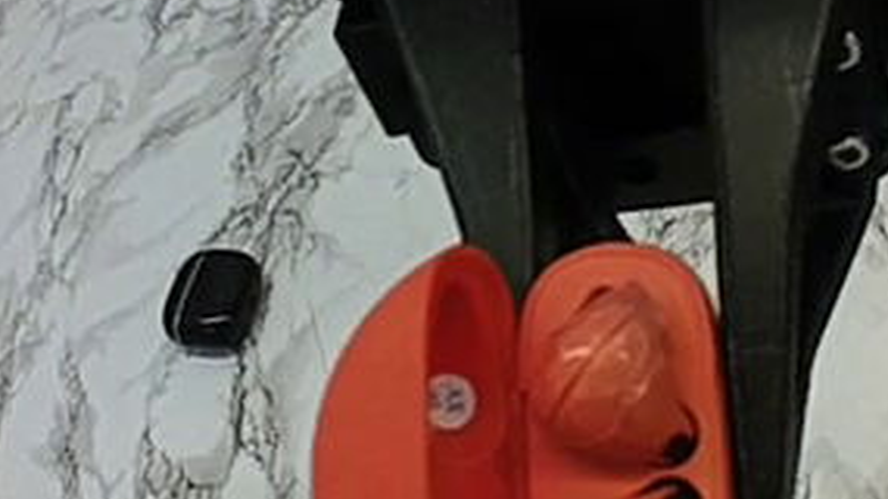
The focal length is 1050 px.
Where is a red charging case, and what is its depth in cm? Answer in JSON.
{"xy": [444, 488], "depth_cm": 9.2}
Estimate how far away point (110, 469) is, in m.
0.440
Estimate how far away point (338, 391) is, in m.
0.098
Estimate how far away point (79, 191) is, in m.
0.574
